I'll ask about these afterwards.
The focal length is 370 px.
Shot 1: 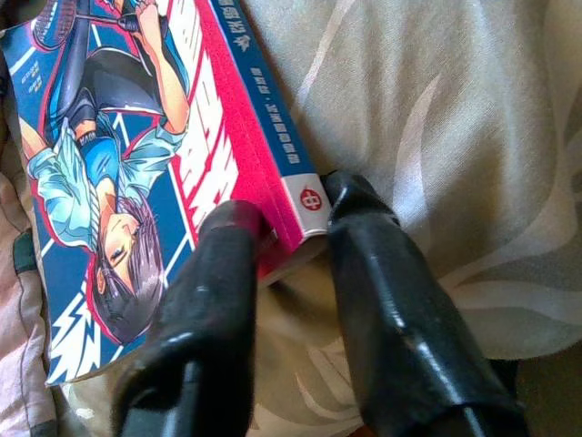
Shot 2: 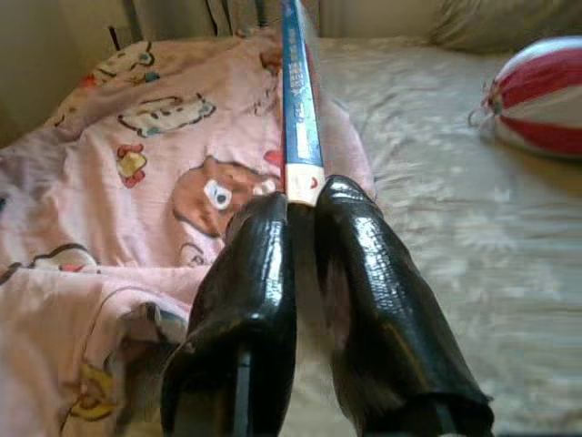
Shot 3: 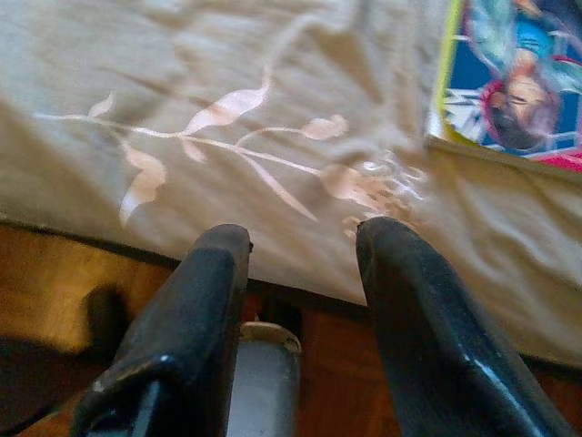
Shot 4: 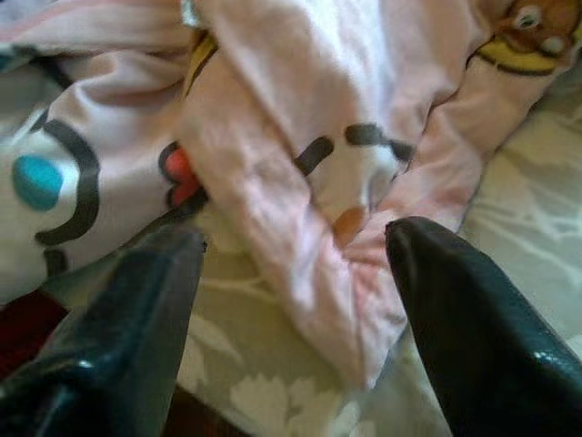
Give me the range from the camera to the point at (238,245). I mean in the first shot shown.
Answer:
7.1 centimeters.
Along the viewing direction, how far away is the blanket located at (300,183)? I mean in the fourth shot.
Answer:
17.7 centimeters.
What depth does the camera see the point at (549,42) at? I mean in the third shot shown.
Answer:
24.5 centimeters.
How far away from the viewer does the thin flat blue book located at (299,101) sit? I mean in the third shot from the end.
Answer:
12.6 centimeters.
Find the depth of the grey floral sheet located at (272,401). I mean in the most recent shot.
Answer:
20.1 centimeters.
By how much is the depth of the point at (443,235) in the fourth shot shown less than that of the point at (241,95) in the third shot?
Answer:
16.6 centimeters.
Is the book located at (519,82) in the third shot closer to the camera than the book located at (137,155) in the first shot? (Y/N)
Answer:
N.
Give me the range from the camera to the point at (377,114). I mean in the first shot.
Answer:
9.4 centimeters.
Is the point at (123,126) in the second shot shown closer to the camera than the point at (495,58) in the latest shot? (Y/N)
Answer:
N.
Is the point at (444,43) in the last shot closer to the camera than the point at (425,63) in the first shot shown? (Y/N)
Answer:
N.
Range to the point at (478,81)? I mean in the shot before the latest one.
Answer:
24.1 centimeters.
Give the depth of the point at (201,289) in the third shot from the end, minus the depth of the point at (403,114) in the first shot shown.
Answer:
-2.4 centimeters.
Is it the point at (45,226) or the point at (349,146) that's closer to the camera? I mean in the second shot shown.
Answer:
The point at (45,226).
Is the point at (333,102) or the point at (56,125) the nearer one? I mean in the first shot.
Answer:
The point at (333,102).
